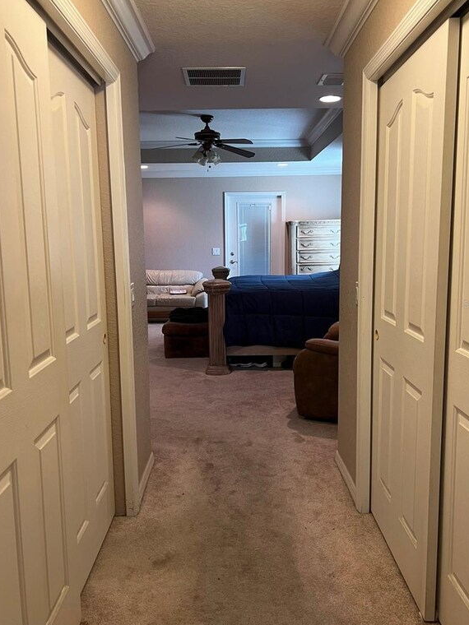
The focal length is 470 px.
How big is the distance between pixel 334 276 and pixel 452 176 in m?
4.24

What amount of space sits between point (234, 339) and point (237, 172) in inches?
161

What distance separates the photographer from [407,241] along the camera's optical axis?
1740mm

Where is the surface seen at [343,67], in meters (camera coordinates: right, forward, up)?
(0.65, 2.75, 1.46)

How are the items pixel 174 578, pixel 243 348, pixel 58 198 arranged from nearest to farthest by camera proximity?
1. pixel 58 198
2. pixel 174 578
3. pixel 243 348

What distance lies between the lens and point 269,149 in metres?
7.18

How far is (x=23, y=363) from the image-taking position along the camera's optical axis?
1194 mm

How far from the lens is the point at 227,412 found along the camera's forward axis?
144 inches

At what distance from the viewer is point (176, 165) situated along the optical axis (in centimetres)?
752

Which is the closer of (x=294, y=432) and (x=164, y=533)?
(x=164, y=533)

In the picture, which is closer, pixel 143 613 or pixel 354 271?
pixel 143 613

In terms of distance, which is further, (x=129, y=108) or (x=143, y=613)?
(x=129, y=108)

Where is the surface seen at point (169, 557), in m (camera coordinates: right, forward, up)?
(-0.28, 2.01, -1.04)

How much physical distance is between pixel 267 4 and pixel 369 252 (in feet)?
3.99

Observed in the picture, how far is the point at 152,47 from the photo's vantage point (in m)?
2.49

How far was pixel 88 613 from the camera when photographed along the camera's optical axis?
1711 mm

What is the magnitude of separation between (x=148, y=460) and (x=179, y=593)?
0.95m

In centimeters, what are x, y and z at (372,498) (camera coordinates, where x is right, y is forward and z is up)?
(66, 225, -89)

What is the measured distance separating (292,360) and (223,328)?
838 mm

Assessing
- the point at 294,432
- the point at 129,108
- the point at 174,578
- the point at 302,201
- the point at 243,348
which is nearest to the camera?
the point at 174,578

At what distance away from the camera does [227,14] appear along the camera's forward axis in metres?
2.19

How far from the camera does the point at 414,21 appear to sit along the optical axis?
149 centimetres

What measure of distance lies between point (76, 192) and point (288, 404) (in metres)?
2.61
